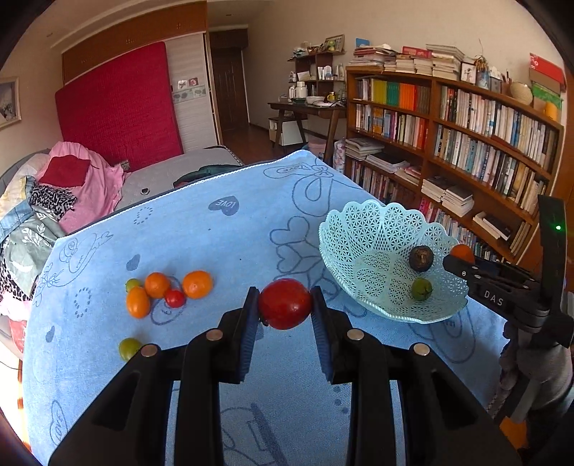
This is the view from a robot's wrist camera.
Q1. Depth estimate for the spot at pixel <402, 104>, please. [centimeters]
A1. 117 centimeters.

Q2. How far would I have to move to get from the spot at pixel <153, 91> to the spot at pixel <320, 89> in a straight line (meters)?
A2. 2.09 meters.

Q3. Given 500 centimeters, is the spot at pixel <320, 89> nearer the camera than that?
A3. Yes.

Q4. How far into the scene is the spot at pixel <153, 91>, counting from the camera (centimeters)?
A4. 200 centimeters.

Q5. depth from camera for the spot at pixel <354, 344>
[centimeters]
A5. 7 centimeters.

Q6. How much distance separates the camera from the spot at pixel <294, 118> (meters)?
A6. 2.62 meters.

